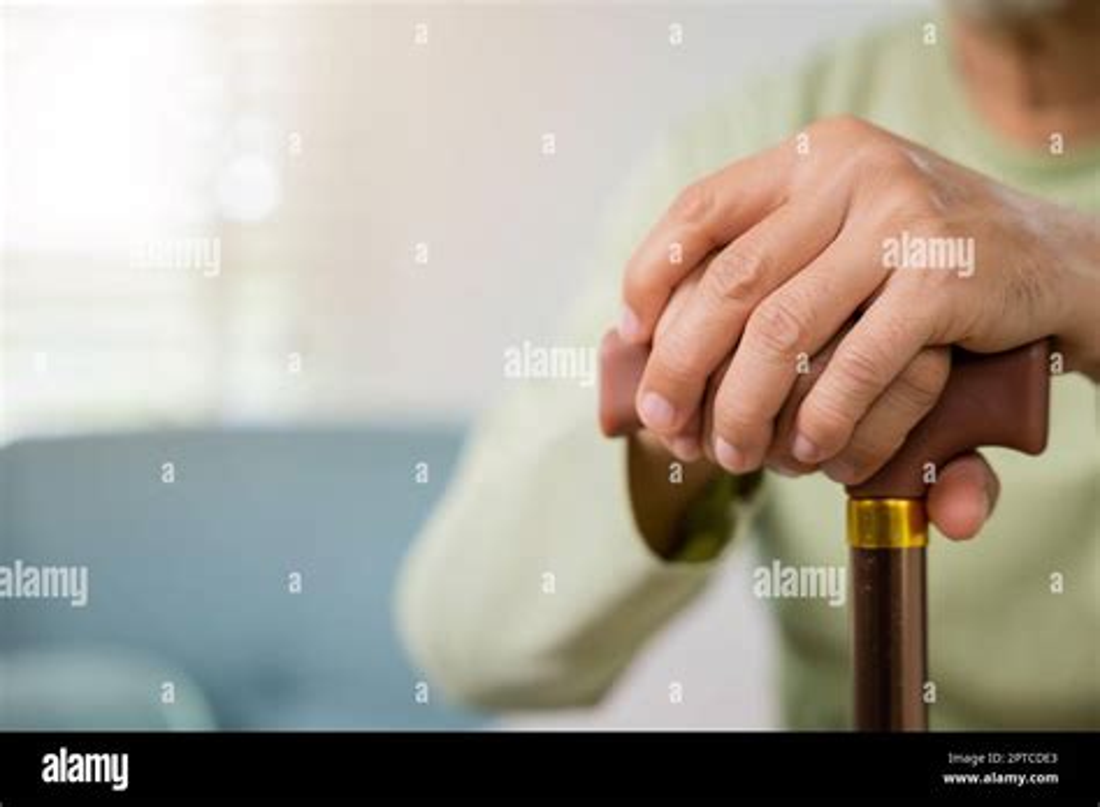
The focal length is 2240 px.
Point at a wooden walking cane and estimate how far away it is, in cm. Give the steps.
Position in the image: (896, 509)
Edge pixels: (878, 726), (957, 351)
Span in the image = sqrt((957 - 878)^2 + (726 - 351)^2) = 383 px
Physical span: about 10.6 cm
Distance from the camera = focal length * physical span / span in the image = 2240 * 10.6 / 383 = 62.0 cm
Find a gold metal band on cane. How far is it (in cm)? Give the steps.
Position in the image: (887, 525)
Edge pixels: (848, 522), (927, 525)
Span in the image = sqrt((927 - 848)^2 + (525 - 522)^2) = 79 px
Physical span: about 2.2 cm
Distance from the camera = focal length * physical span / span in the image = 2240 * 2.2 / 79 = 62.4 cm
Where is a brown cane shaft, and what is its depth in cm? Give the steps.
Position in the image: (889, 638)
Edge pixels: (887, 550), (892, 729)
Span in the image = sqrt((892 - 887)^2 + (729 - 550)^2) = 179 px
Physical span: about 4.9 cm
Distance from the camera = focal length * physical span / span in the image = 2240 * 4.9 / 179 = 61.3 cm
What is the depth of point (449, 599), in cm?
82.9
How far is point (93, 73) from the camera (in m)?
0.830
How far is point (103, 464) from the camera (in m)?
0.825
